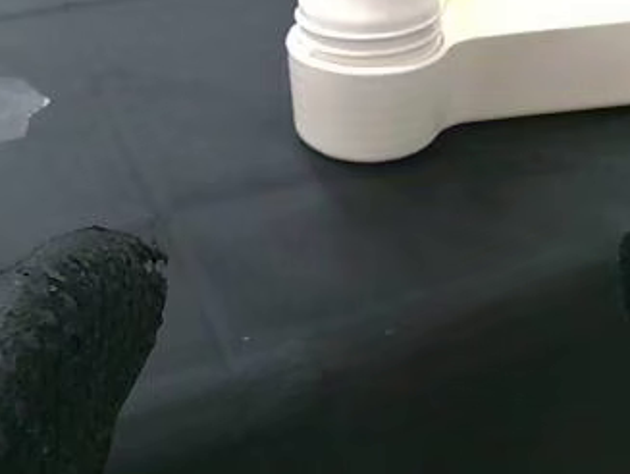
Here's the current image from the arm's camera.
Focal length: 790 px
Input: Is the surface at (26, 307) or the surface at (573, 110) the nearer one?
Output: The surface at (26, 307).
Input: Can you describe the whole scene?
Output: A white object with a rounded end and a ridged cylindrical piece on top of it sits on a dark, smooth surface at the upper right. A rough-textured black gripper finger reaches in from the lower left, and a bit of another dark shape shows at the right edge. A small pale grey patch is visible at the left edge.
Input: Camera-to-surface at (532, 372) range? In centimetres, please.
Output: Approx. 19.5 cm.
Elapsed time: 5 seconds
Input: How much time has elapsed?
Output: 5 seconds
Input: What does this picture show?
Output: A white plastic-looking part with a ridged, rounded end rests on a dark surface, with a rough black gripper finger at the lower left.
